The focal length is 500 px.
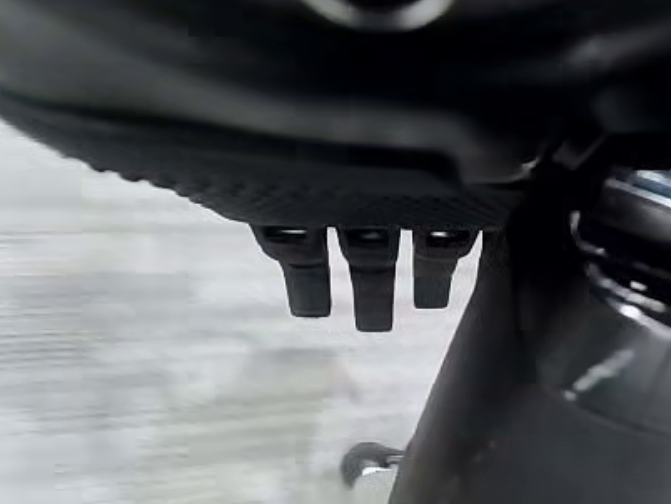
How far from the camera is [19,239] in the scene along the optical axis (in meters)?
0.580

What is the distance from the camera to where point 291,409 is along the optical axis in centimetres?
56.1

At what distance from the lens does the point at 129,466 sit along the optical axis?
0.533 m

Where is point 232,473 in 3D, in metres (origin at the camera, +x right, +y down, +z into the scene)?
(-0.108, 0.234, 0.539)

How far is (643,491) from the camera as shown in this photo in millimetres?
56

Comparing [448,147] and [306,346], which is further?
[306,346]

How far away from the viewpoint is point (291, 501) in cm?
53.7

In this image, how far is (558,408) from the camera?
57 millimetres

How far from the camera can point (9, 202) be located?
589mm

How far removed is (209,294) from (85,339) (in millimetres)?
124

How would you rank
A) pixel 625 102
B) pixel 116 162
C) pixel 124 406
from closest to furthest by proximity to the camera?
pixel 625 102 → pixel 116 162 → pixel 124 406

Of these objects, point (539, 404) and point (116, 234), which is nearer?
point (539, 404)

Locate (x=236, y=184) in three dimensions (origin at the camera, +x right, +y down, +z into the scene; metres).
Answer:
(-0.013, -0.009, 0.075)

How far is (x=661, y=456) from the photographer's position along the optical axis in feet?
0.174

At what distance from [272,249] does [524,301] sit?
0.083 m

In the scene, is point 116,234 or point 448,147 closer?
point 448,147

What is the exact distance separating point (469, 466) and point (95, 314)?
56.4 cm

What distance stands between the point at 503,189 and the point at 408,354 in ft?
1.803

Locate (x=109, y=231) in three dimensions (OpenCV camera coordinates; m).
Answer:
(-0.231, -0.017, 0.591)

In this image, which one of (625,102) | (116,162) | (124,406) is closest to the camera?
(625,102)

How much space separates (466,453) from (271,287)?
53.4cm

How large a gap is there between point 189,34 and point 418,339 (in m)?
0.569

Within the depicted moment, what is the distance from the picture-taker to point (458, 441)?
70mm
